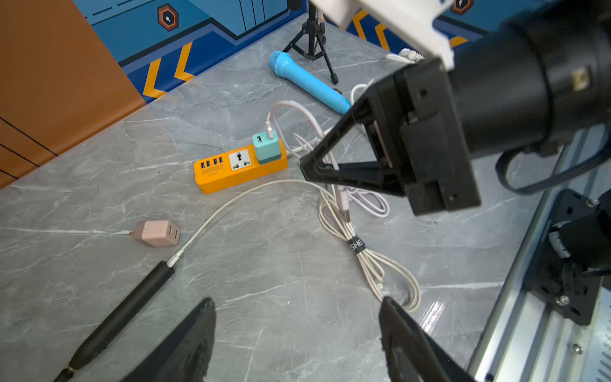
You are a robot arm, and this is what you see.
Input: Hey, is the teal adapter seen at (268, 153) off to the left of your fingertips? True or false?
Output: true
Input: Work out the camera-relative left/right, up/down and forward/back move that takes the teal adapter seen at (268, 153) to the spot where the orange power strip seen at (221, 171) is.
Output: 81 mm to the left, then 27 mm down, then 16 mm forward
